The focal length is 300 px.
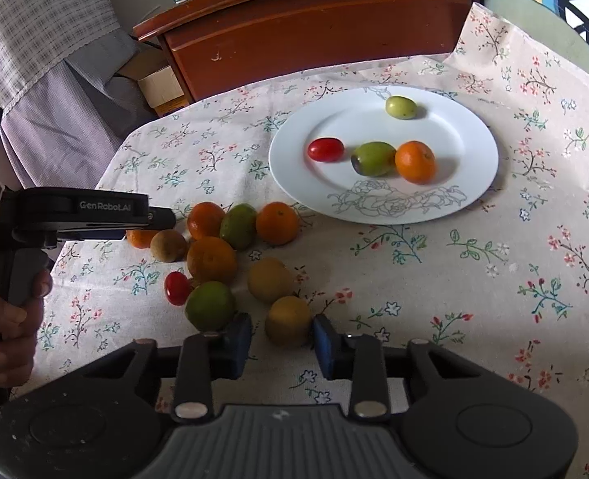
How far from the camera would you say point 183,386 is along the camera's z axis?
0.208 ft

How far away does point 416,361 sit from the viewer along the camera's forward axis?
0.245 ft

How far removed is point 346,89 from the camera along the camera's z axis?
0.33m

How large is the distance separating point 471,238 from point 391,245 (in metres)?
0.06

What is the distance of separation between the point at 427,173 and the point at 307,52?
0.27 m

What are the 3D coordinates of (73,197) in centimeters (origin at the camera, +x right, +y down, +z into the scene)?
(-11.7, -2.4, 13.0)

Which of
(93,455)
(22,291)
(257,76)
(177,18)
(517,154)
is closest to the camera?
(93,455)

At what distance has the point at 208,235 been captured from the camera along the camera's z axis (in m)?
0.22

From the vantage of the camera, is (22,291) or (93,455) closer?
(93,455)

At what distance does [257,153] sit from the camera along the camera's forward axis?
0.29 meters

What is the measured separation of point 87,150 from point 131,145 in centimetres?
20.0

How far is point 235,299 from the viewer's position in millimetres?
194

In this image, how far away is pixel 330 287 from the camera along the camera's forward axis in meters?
0.18

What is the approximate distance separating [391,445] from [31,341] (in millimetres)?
211

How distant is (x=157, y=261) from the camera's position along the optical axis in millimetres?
236

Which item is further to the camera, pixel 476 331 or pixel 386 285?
pixel 386 285

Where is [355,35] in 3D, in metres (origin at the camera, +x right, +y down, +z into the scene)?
(0.084, -0.270, 0.332)
